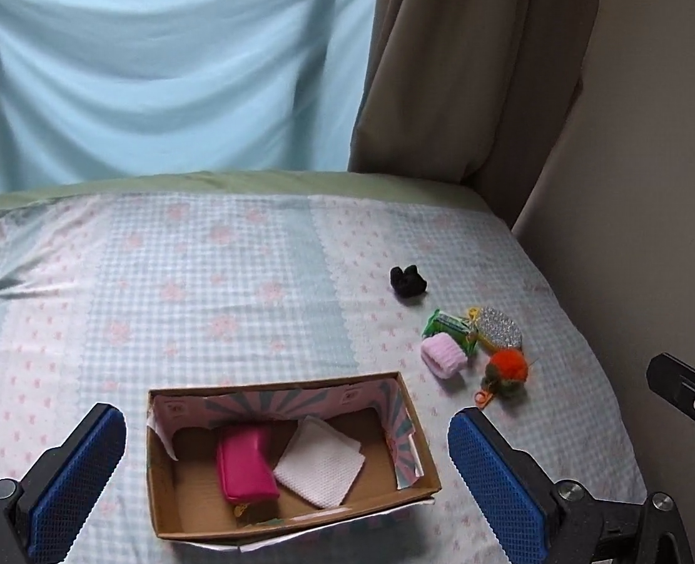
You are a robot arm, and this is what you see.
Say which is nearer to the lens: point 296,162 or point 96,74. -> Point 96,74.
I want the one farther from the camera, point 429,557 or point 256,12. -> Point 256,12.
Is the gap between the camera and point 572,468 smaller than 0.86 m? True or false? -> True.
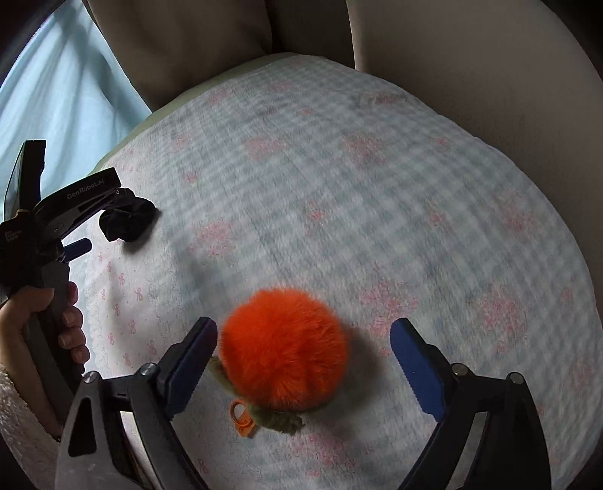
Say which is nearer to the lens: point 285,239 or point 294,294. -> Point 294,294.
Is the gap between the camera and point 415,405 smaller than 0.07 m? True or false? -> False.
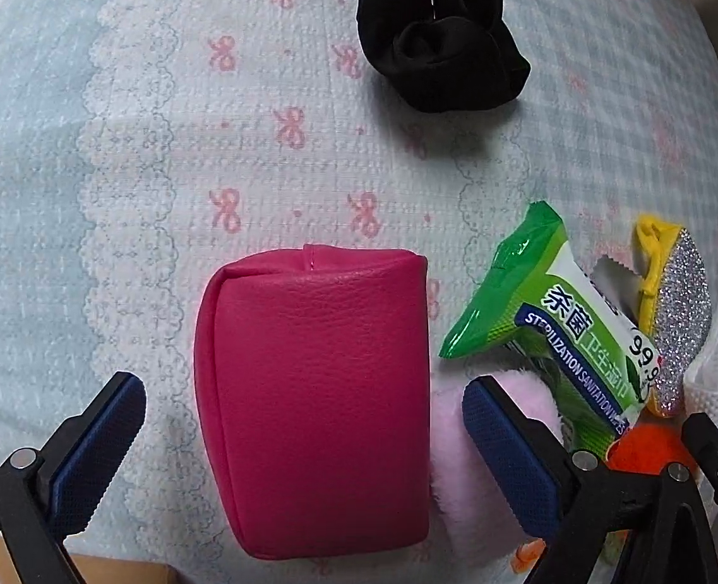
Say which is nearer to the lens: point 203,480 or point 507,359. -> Point 203,480.
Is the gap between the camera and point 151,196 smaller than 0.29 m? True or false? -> True.
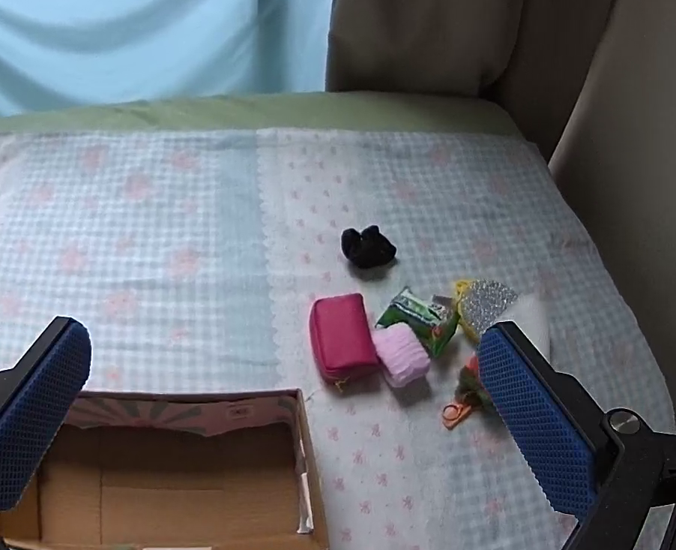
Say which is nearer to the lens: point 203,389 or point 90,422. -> Point 90,422.
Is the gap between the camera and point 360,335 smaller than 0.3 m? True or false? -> False.
